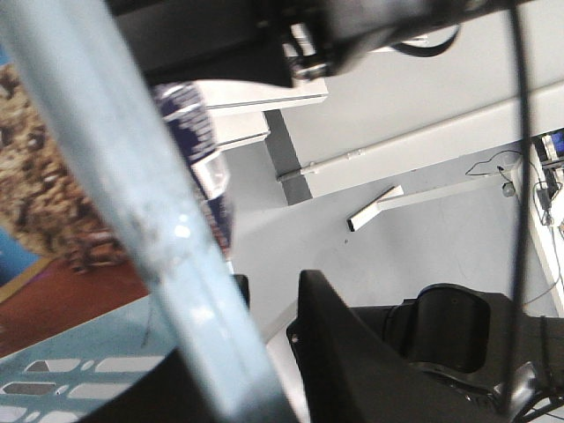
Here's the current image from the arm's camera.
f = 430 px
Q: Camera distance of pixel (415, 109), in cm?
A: Roughly 118.6 centimetres
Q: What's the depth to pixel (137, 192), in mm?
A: Roughly 61 millimetres
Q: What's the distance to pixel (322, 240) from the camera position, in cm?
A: Roughly 165.6 centimetres
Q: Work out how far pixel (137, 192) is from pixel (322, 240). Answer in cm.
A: Roughly 162.0 centimetres
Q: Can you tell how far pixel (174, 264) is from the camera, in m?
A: Roughly 0.061 metres
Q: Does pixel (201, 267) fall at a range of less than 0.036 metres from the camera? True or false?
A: False
